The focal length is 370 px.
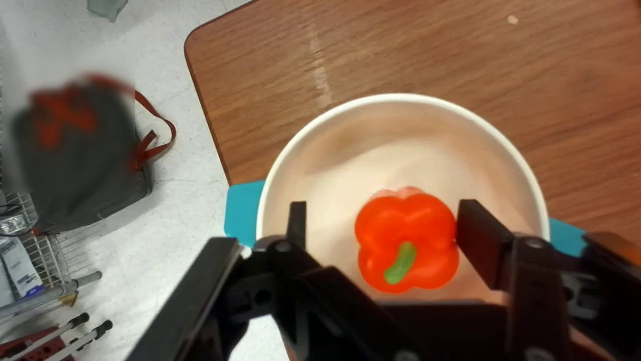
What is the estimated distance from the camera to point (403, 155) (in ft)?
0.70

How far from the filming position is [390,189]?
8.46 inches

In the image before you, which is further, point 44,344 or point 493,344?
point 44,344

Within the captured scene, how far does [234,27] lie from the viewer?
0.755ft

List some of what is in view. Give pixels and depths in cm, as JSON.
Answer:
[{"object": "red-orange bell pepper", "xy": [423, 231], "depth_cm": 17.4}]

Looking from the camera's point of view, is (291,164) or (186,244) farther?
(186,244)

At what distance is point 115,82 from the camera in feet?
3.29

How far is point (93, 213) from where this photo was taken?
2.945 feet

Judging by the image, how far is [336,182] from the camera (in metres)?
0.22

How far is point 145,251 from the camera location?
1.03 meters

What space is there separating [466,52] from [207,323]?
0.19 meters

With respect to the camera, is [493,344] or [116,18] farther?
[116,18]

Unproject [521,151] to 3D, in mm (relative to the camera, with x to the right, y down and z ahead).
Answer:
(111, -16, 202)

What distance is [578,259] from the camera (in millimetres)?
120

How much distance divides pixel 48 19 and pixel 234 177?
1.19 metres

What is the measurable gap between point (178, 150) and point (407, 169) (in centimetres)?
90.5

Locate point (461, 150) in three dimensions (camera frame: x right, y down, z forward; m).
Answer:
(0.073, -0.016, 0.190)
